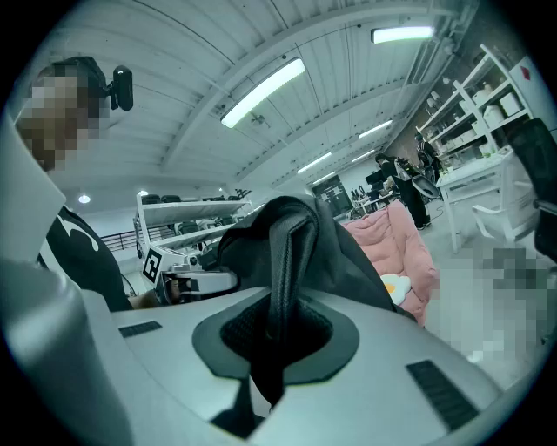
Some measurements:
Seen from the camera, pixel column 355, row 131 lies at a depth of 11.8 feet.
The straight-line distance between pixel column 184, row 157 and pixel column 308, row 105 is 8.4 feet.
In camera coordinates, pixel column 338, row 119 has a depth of 9.0 feet.
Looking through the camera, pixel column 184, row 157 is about 6.5 feet away.
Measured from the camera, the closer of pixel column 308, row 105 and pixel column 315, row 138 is pixel column 308, row 105.
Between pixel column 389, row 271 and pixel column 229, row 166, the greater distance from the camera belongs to pixel column 229, row 166.
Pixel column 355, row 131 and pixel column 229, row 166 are 14.0 feet apart.
